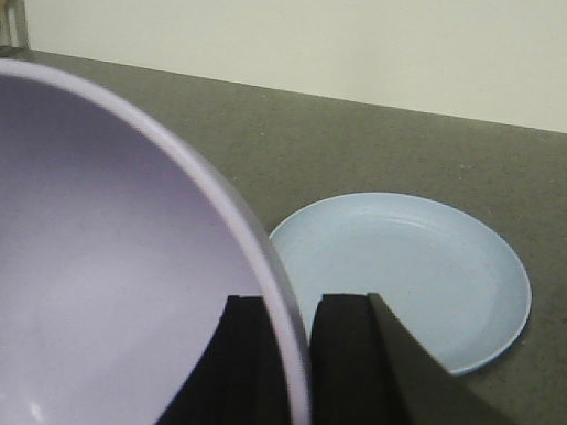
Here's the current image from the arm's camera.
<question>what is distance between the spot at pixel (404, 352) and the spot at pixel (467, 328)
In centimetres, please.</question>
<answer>37</answer>
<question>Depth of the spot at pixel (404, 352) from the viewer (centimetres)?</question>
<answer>9</answer>
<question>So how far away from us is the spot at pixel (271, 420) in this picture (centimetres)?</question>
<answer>8</answer>
